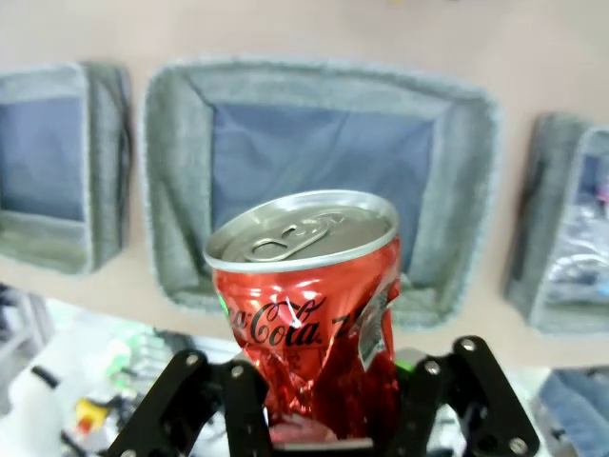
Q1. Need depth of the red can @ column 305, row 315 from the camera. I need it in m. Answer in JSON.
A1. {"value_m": 0.099}

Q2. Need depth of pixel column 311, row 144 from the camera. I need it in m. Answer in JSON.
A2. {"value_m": 0.322}

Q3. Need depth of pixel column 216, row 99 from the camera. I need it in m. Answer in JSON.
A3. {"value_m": 0.309}

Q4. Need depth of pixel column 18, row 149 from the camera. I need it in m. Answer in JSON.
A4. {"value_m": 0.344}

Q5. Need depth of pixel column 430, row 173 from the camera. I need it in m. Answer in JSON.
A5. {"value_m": 0.320}

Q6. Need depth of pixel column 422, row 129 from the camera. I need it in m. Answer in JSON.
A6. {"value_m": 0.306}

